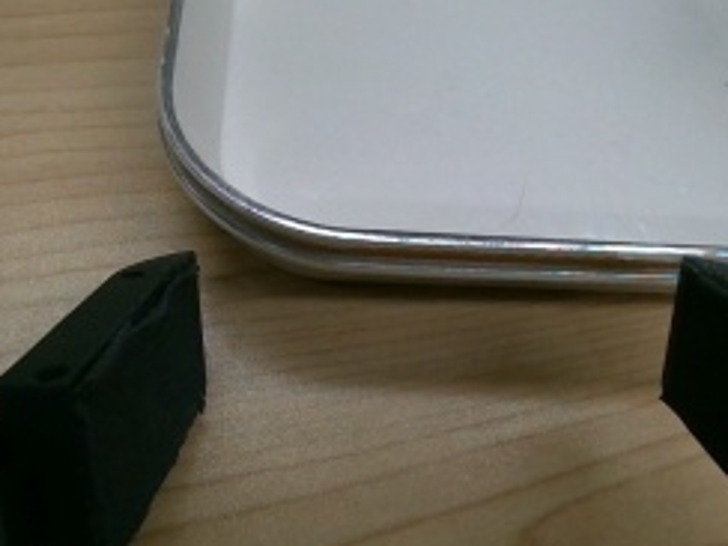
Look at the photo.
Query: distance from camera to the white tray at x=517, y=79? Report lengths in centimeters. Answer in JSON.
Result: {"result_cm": 14.4}
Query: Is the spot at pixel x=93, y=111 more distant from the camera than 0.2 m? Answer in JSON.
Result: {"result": false}
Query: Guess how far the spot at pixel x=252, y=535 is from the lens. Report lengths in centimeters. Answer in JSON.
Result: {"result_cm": 9.5}
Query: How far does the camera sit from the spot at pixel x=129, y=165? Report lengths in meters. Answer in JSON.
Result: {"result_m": 0.124}
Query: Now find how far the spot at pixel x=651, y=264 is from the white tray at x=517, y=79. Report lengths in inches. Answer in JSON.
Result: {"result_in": 2.4}
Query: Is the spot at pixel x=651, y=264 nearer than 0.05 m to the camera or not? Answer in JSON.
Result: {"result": false}
